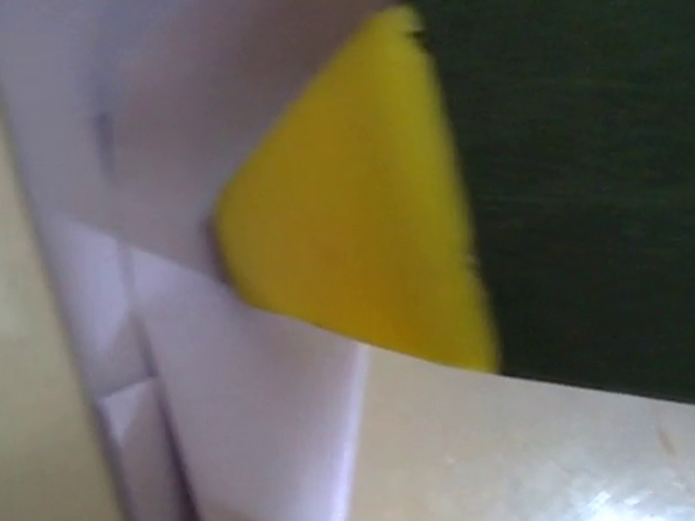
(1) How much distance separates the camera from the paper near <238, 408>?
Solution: Approx. 0.094m
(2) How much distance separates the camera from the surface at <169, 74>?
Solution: Approx. 0.089m
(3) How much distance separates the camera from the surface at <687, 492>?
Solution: Approx. 0.171m
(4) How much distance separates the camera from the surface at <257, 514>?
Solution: Approx. 0.096m
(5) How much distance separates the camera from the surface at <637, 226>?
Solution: Approx. 0.058m
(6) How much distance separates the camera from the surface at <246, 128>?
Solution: Approx. 0.096m
